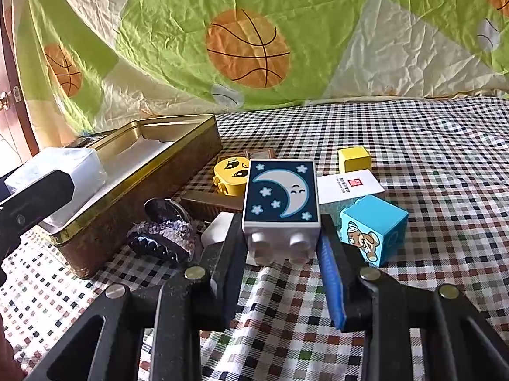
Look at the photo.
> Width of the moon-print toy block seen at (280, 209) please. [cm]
About 3.0cm, judging by the image.
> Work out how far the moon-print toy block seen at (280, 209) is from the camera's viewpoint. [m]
Somewhere near 0.106m.
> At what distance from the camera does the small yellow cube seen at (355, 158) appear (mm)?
Close to 256mm.
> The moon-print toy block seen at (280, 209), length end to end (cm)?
About 4.6cm.
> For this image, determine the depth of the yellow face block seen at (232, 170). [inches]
Roughly 10.4in from the viewpoint.
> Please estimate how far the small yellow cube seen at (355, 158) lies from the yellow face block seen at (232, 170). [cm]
~12.2cm
